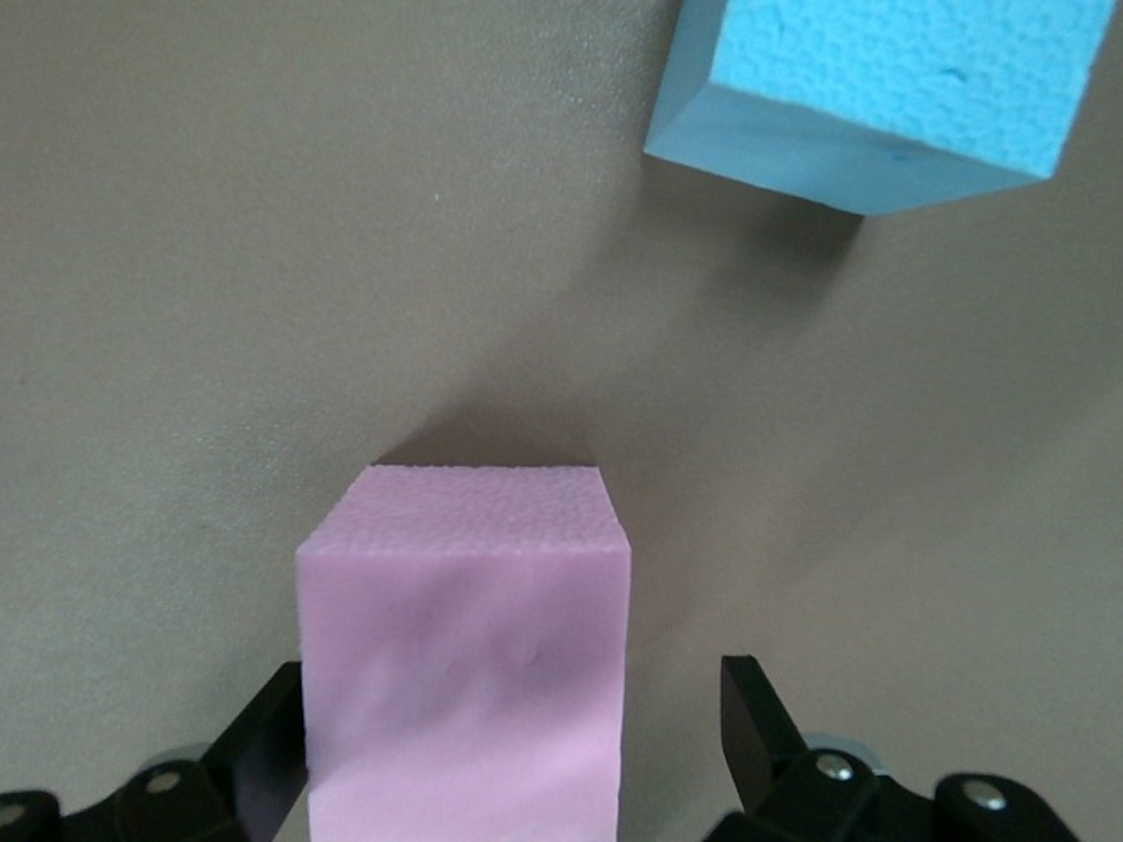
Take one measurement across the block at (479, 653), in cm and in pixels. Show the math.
Real size ≈ 5.5 cm
Edges: (302, 653), (623, 653)
Size in the image = 623 − 302 = 321 px
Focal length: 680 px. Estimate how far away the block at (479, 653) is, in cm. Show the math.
Distance from the camera = focal length × real size ÷ size in the image = 680 × 5.5 ÷ 321 = 11.7 cm
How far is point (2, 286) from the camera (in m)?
0.159
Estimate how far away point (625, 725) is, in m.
0.194
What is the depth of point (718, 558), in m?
0.184
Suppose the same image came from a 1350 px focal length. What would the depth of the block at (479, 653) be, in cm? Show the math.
Distance from the camera = focal length × real size ÷ size in the image = 1350 × 5.5 ÷ 321 = 23.1 cm
